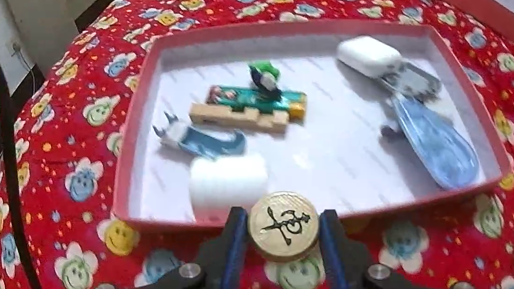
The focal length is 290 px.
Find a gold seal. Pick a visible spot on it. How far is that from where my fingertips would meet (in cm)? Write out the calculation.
Where the fingertips would meet: at (279, 217), depth ≈ 13.1 cm
Gold seal: at (283, 221), depth ≈ 11.5 cm
Ahead = object depth - fingertip depth = 11.5 - 13.1 = -1.6 cm
Right of the fingertips ≈ 0.2 cm
Down from the fingertips ≈ -0.3 cm
Straight-line distance = √(ahead² + right² + down²) = √((-1.6)² + 0.2² + (-0.3)²) = 1.6 cm
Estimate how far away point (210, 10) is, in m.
0.350
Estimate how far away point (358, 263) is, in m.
0.084
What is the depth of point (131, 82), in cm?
24.8
